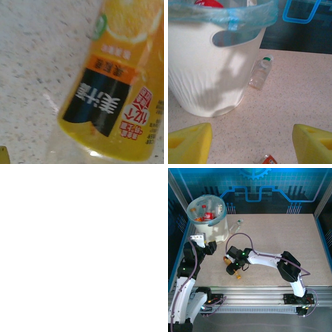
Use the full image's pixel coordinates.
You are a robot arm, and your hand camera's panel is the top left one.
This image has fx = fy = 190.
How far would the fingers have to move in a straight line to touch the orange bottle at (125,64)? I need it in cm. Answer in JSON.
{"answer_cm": 4.8}

